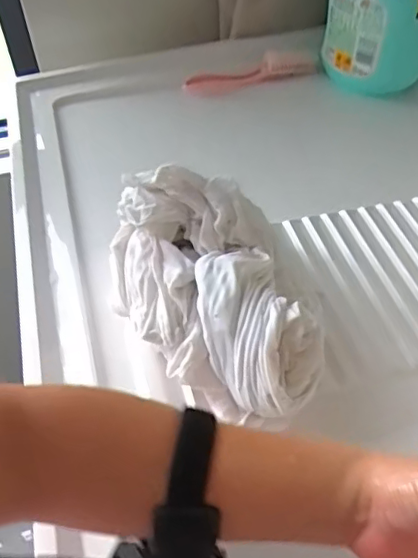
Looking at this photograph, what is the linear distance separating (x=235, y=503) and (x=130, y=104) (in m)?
0.685

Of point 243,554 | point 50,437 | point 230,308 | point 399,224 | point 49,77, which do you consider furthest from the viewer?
point 49,77

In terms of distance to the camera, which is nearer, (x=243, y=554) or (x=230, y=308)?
(x=230, y=308)

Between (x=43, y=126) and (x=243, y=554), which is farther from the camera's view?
(x=43, y=126)

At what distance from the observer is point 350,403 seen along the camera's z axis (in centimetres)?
49.7

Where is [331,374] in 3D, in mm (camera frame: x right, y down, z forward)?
(101, 79, 488)

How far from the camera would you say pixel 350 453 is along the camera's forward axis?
32.8 centimetres

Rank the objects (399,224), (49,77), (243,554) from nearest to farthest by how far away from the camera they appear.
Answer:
1. (243,554)
2. (399,224)
3. (49,77)

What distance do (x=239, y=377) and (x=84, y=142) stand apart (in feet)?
1.982

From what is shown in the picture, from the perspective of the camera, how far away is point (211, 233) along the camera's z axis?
49.8 centimetres

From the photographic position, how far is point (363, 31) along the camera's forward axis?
77.7 centimetres

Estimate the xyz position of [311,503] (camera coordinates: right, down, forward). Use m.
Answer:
(0.056, 0.122, 0.316)

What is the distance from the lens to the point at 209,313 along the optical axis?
450 mm

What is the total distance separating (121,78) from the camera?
34.53 inches

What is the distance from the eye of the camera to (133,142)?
0.944 meters

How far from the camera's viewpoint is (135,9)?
3.388 feet

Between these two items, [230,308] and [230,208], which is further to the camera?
[230,208]

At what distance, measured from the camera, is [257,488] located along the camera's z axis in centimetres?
31.3

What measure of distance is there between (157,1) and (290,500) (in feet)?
3.052

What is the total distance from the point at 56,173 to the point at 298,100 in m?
0.465

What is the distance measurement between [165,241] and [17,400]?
0.755 ft

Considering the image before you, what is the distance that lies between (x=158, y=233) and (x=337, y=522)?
283 mm

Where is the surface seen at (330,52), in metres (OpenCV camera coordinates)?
(0.166, -0.308, 0.837)
